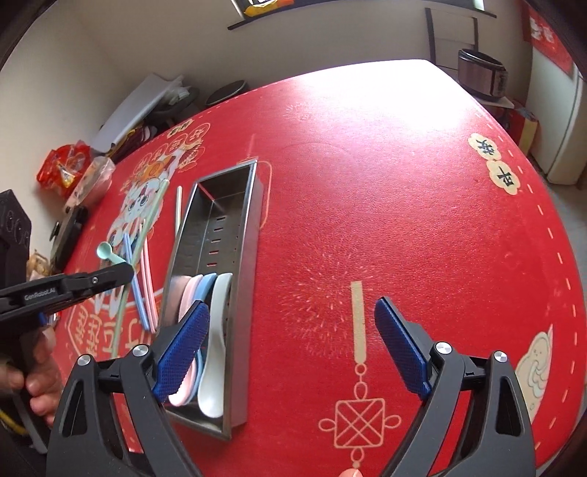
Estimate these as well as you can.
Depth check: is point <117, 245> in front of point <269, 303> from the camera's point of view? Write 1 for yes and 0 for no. 0
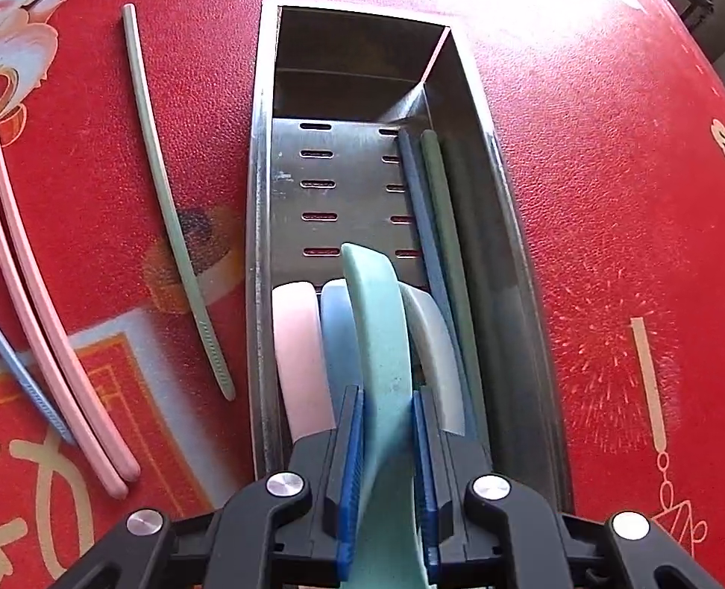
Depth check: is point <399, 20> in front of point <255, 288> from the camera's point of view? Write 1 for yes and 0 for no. 0
